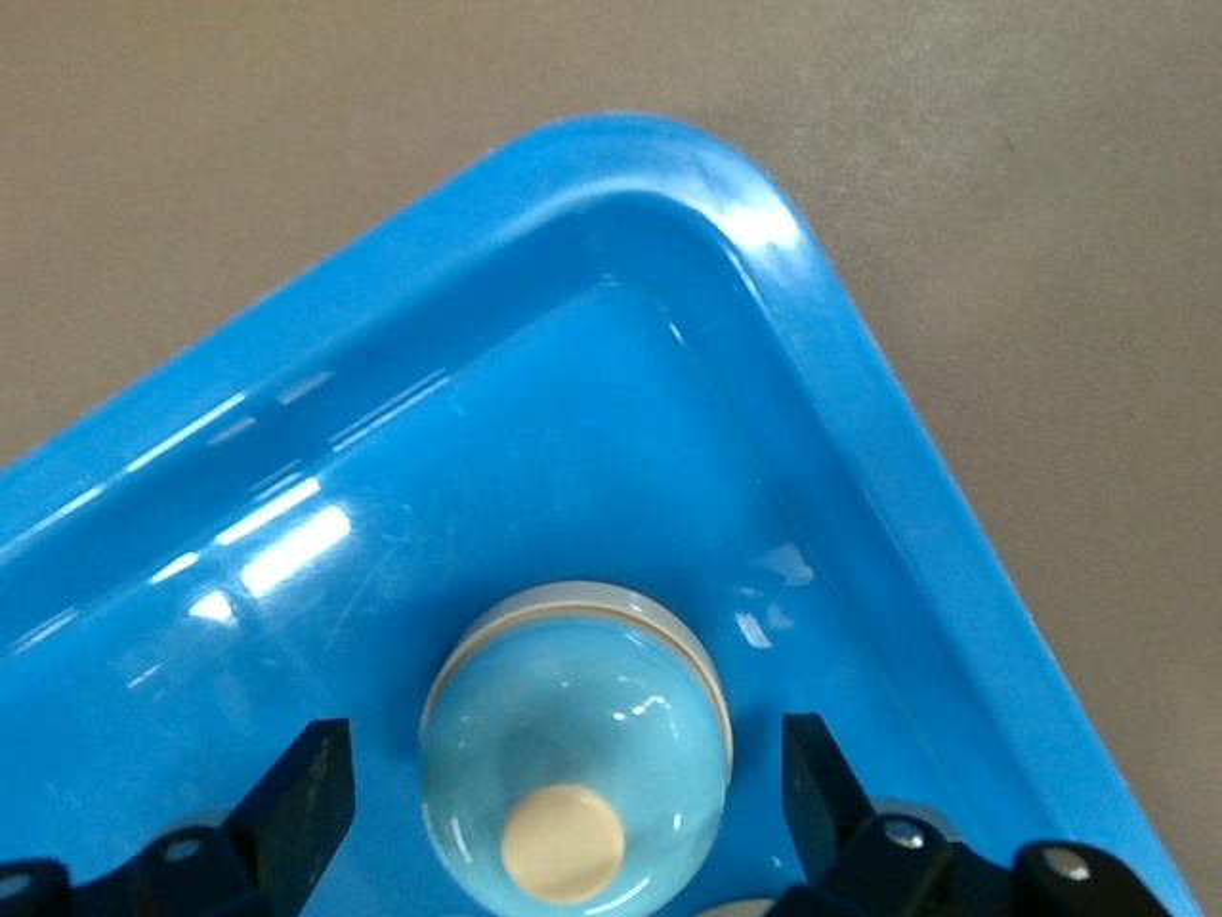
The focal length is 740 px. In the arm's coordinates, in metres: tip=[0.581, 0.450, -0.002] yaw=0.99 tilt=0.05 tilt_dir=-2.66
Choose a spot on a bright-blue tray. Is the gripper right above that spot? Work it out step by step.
Bright-blue tray: pixel (917, 516)
Going straight down, the gripper lands at: (566, 730)
Error right in the picture ≈ 0.064 m
Error up in the picture ≈ 0.053 m
Picture right, in the arm's axes = (cos(yaw), sin(yaw)) = (cos(0.99), sin(0.99)) = (0.549, 0.836)
Picture up, in the arm's axes = (-sin(yaw), cos(yaw)) = (-0.836, 0.549)
Move = error right × picture right + error up × picture up = 0.064 × (0.549, 0.836) + 0.053 × (-0.836, 0.549) = (-0.009, 0.083) m
New position = tip + move = (0.581, 0.450) + (-0.009, 0.083) = (0.572, 0.533) m
Distance to move = √((-0.009)² + 0.083²) = 0.083 m
Lined up (within 0.02 m)? 0.083 ≥ 0.02, so no
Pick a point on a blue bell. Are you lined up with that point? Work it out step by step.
Blue bell: pixel (573, 736)
Going straight down, the gripper lands at: (566, 730)
Error right in the picture ≈ 0.006 m
Error up in the picture ≈ 0.017 m
Picture right, in the arm's axes = (cos(yaw), sin(yaw)) = (cos(0.99), sin(0.99)) = (0.549, 0.836)
Picture up, in the arm's axes = (-sin(yaw), cos(yaw)) = (-0.836, 0.549)
Move = error right × picture right + error up × picture up = 0.006 × (0.549, 0.836) + 0.017 × (-0.836, 0.549) = (-0.011, 0.014) m
New position = tip + move = (0.581, 0.450) + (-0.011, 0.014) = (0.570, 0.464) m
Distance to move = √((-0.011)² + 0.014²) = 0.018 m
Lined up (within 0.02 m)? 0.018 < 0.02, so yes
